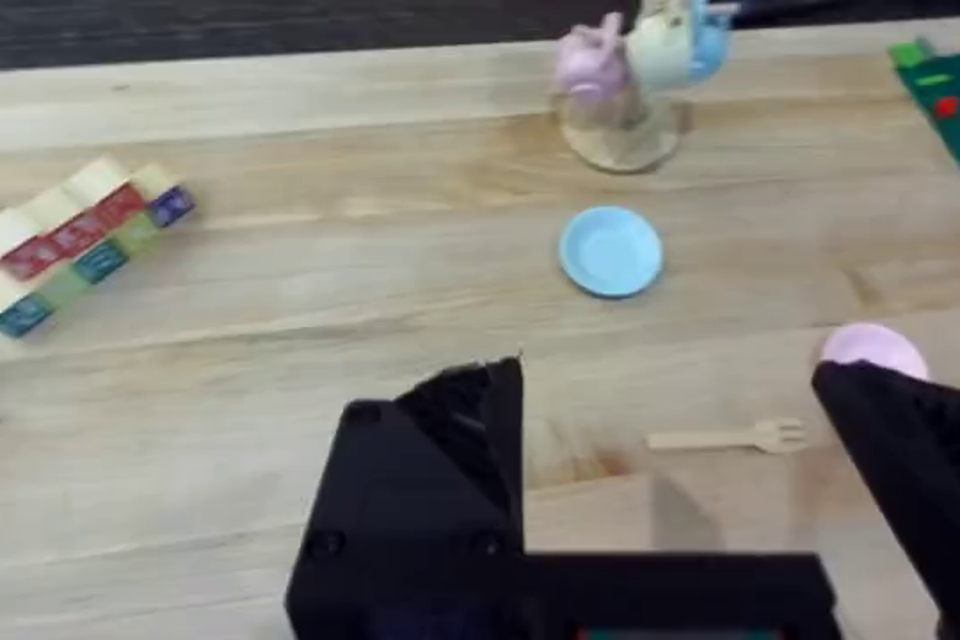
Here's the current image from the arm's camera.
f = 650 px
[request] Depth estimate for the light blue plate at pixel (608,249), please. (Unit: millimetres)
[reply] 509 millimetres
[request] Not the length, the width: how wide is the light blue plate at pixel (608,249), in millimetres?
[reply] 82 millimetres
